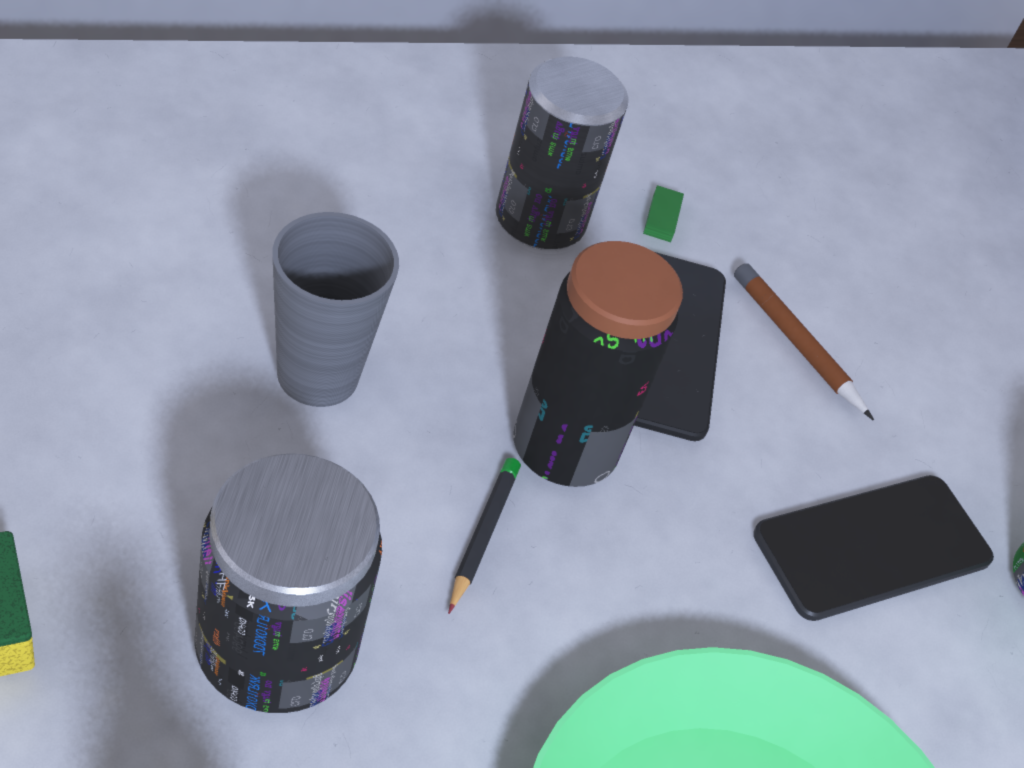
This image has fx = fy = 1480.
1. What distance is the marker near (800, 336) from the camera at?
100.3 centimetres
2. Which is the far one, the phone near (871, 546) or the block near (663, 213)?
The block
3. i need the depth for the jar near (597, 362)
80.4 centimetres
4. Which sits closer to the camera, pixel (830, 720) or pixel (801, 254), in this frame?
Pixel (830, 720)
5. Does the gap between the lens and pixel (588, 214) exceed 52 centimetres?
Yes
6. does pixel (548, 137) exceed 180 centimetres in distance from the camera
No
